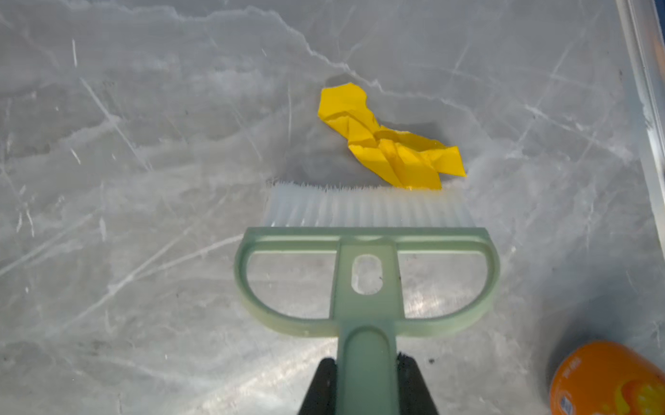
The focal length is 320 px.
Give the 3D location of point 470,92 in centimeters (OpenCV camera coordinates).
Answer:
(7.9, -6.2, 17.3)

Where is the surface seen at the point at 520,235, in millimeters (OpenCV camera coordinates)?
(116, 16, 186)

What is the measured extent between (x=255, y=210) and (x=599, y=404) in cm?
20.8

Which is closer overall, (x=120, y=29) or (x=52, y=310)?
(x=120, y=29)

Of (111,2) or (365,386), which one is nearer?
(365,386)

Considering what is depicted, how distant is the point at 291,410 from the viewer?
0.203m

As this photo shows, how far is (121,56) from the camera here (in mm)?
171

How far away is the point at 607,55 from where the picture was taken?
0.169 meters

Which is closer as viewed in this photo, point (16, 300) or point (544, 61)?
point (544, 61)

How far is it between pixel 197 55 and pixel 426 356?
0.676 feet

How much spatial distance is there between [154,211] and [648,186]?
29.5 cm

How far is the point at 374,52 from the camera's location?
0.558ft

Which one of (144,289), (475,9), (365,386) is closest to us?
(365,386)

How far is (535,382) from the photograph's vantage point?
20.2 cm

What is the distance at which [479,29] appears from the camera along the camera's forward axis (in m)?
0.168

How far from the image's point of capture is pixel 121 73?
0.172m

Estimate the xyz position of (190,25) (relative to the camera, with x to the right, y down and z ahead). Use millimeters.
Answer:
(-71, -87, 169)

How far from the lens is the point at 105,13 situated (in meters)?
0.168

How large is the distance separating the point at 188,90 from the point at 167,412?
17.1 centimetres

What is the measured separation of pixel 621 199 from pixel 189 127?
0.258 meters

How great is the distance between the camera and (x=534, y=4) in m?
0.165

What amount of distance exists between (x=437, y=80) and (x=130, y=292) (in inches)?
7.92

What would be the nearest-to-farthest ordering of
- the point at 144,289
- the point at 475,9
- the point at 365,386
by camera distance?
the point at 365,386, the point at 475,9, the point at 144,289
